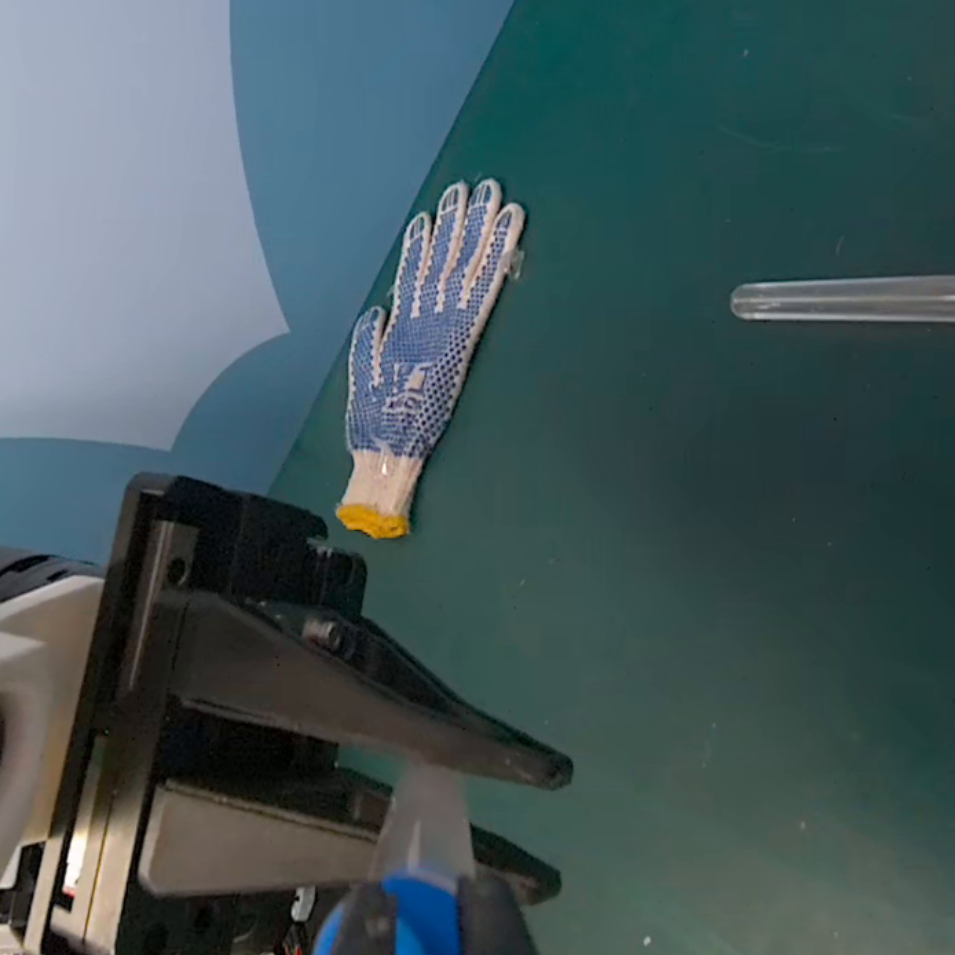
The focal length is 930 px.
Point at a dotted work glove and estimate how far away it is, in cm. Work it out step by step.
Pixel: (410, 354)
Endpoints: (344, 524), (472, 194)
Size in pixels = √((472 − 344)² + (524 − 194)²) = 354 px
True size ≈ 20.5 cm
Depth = focal length × true size ÷ size in pixels = 930 × 20.5 ÷ 354 = 53.9 cm
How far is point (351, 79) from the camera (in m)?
0.61
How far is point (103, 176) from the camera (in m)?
0.58
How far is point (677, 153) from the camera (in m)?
0.45
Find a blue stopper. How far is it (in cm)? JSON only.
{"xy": [428, 910], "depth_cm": 8.6}
